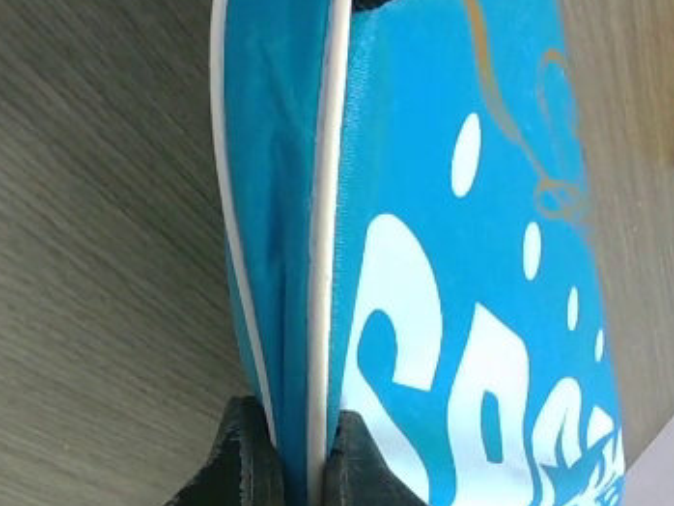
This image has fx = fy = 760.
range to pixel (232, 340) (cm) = 29
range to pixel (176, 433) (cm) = 30
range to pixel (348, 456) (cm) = 10
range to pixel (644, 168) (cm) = 47
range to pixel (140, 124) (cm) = 23
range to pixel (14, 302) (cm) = 22
